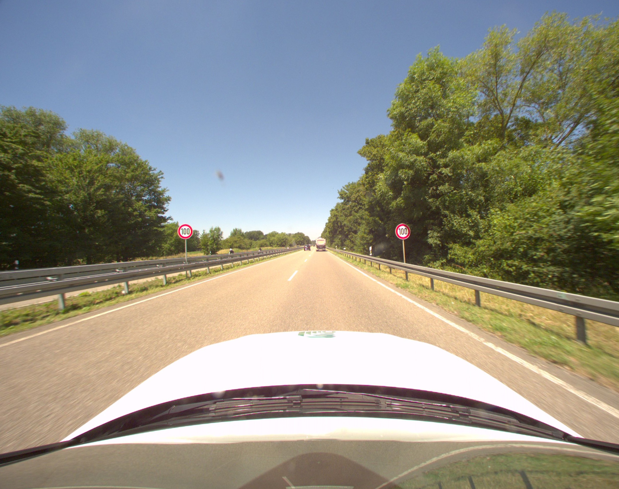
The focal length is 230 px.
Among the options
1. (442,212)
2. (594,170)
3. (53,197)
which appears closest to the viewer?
(594,170)

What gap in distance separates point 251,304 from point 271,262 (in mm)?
15844

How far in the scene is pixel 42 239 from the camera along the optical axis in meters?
21.8

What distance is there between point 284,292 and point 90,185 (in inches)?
1111

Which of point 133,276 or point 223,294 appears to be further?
point 133,276

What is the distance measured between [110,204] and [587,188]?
34.1 metres

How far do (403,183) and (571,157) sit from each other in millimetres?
6010

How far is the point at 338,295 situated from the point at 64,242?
28.6 metres

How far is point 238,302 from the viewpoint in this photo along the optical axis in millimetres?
6163

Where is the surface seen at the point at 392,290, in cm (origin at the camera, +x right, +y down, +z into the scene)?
(262, 155, 772)

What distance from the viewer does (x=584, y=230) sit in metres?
4.53

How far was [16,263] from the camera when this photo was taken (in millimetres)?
18810

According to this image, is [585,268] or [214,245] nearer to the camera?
[585,268]

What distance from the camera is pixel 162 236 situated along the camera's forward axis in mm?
30312

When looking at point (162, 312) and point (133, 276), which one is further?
point (133, 276)

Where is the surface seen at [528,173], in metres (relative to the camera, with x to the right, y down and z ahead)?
(9.10, -2.89, 9.83)

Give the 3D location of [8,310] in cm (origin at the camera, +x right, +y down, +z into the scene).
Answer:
(-735, 159, 558)

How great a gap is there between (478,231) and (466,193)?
153 cm

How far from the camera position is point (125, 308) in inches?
227

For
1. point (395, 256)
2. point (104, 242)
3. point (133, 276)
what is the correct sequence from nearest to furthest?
point (133, 276) → point (395, 256) → point (104, 242)

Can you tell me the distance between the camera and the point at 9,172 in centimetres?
1717

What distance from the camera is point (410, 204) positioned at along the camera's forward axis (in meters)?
12.7

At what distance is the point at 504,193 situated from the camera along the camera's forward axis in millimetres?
9728
